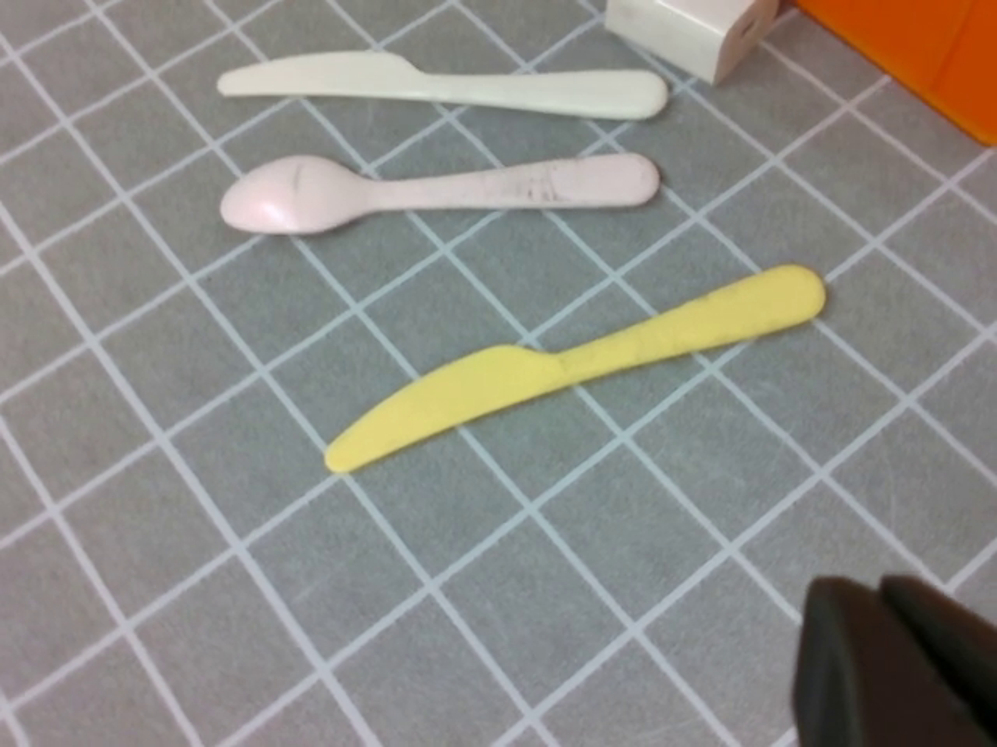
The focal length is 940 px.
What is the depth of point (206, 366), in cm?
33.1
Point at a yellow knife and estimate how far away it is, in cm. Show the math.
Position in the image: (776, 299)
Edge pixels: (341, 434), (819, 278)
Size in the image = √((819 - 341)² + (434 - 278)²) = 503 px
True size ≈ 17.2 cm
Distance = focal length · true size / size in the image = 940 · 17.2 / 503 = 32.1 cm
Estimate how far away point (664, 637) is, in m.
0.284
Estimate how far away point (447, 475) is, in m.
0.309
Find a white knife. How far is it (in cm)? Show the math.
Position in the image: (600, 94)
Edge pixels: (235, 69), (667, 96)
Size in the image = √((667 - 235)² + (96 - 69)²) = 433 px
True size ≈ 17.5 cm
Distance = focal length · true size / size in the image = 940 · 17.5 / 433 = 38.0 cm
